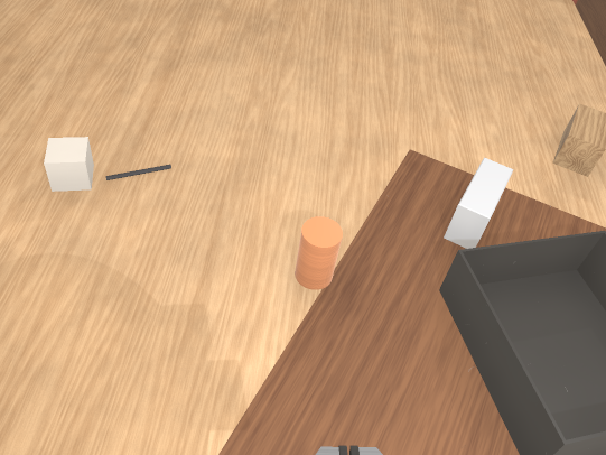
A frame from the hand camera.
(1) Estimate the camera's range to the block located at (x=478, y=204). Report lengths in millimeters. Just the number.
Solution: 487
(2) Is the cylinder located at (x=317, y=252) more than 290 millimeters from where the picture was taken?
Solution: yep
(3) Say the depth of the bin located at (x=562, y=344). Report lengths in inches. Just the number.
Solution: 17.8
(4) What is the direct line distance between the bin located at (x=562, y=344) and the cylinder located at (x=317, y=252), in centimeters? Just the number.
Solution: 20.5
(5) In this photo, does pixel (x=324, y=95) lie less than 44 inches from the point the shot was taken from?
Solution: yep
